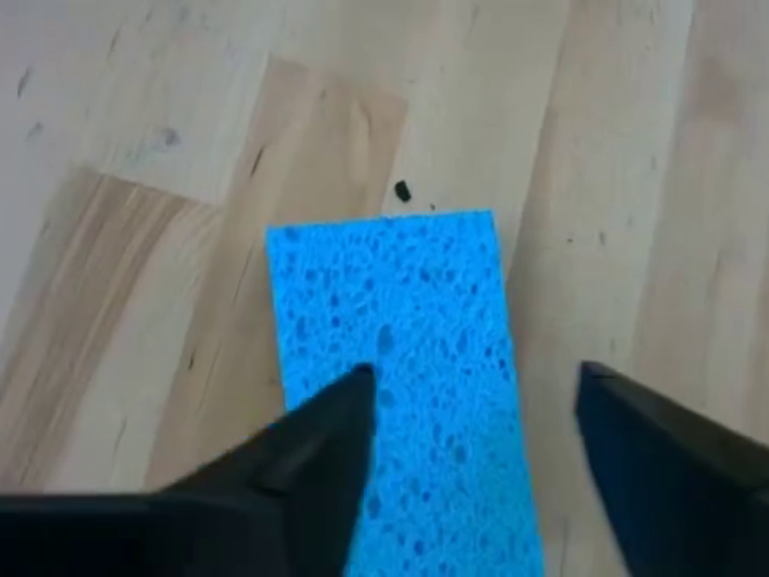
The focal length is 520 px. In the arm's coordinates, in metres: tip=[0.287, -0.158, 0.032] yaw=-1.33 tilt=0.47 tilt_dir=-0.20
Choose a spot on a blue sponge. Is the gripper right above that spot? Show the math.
Blue sponge: at (386, 282)
Where the gripper would land: (453, 375)
Gap right in the picture ≈ -0.017 m
Gap up in the picture ≈ 0.023 m
Picture right, in the arm's axes = (cos(yaw), sin(yaw)) = (cos(-1.33), sin(-1.33)) = (0.238, -0.971)
Picture up, in the arm's axes = (-sin(yaw), cos(yaw)) = (0.971, 0.238)
Move = gap right × picture right + gap up × picture up = -0.017 × (0.238, -0.971) + 0.023 × (0.971, 0.238) = (0.018, 0.022) m
Goal = tip + move = (0.287, -0.158) + (0.018, 0.022) = (0.305, -0.136) m
Distance to move = √(0.018² + 0.022²) = 0.028 m
Lined up (within 0.02 m)? 0.028 ≥ 0.02, so no
